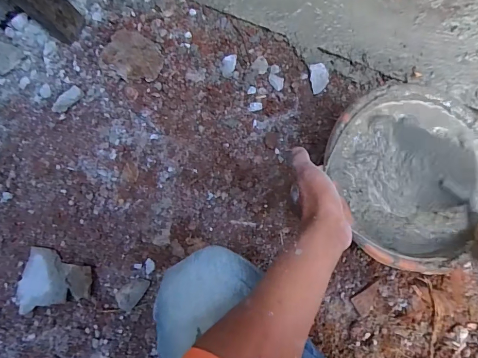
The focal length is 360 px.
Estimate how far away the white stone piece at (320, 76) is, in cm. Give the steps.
Opposite edges: (314, 63), (320, 93)
Physical size ≈ 5.5 cm
Size in the image = √((320 − 314)² + (93 − 63)²) = 31 px
Depth = focal length × physical size ÷ size in the image = 360 × 5.5 ÷ 31 = 63.9 cm
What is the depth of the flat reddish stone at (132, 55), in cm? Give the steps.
Opposite edges: (108, 43), (160, 72)
Physical size ≈ 10.7 cm
Size in the image = √((160 − 108)² + (72 − 43)²) = 60 px
Depth = focal length × physical size ÷ size in the image = 360 × 10.7 ÷ 60 = 64.2 cm
